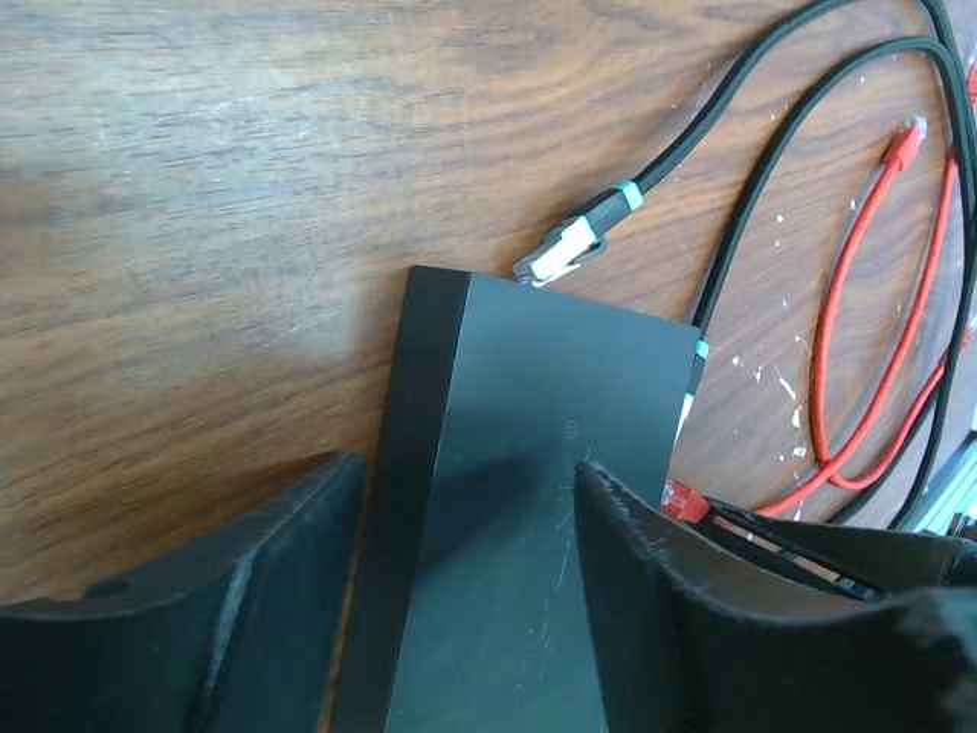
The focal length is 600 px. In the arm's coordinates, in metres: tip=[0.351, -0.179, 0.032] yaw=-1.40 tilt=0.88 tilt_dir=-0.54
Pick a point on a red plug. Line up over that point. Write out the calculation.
Red plug: pixel (904, 148)
Going straight down, the gripper lands at: (465, 469)
Offset right in the image ≈ 0.312 m
Offset up in the image ≈ 0.108 m
Image right, in the arm's axes = (cos(yaw), sin(yaw)) = (cos(-1.40), sin(-1.40)) = (0.170, -0.985)
Image up, in the arm's axes = (-sin(yaw), cos(yaw)) = (0.985, 0.170)
Move = offset right × image right + offset up × image up = 0.312 × (0.170, -0.985) + 0.108 × (0.985, 0.170) = (0.159, -0.289) m
New position = tip + move = (0.351, -0.179) + (0.159, -0.289) = (0.510, -0.468) m
Length of the move = √(0.159² + (-0.289)²) = 0.330 m
Lined up before the move (within 0.02 m)? 0.330 ≥ 0.02, so no
